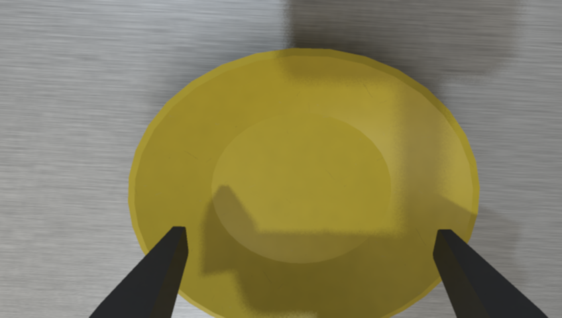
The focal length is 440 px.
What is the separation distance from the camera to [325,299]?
0.25 metres

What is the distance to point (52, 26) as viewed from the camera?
190 millimetres

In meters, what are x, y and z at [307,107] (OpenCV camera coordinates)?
(0.012, -0.024, 0.200)

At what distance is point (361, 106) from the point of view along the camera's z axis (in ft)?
0.64

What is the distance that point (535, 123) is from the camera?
0.680 feet

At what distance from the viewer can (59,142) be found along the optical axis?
0.716 feet

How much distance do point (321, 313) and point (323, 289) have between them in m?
0.01

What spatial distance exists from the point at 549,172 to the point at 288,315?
0.16 m

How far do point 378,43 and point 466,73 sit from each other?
1.69 inches

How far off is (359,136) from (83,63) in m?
0.13

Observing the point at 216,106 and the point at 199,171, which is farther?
the point at 199,171

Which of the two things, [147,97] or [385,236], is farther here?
[385,236]

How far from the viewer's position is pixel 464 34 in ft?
0.62

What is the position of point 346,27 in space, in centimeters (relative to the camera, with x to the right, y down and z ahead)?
(2.8, -5.7, 18.8)

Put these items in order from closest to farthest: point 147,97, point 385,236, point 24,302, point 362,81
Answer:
point 362,81 → point 147,97 → point 385,236 → point 24,302

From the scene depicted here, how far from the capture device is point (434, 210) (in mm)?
214

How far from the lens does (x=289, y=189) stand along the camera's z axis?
0.22 meters
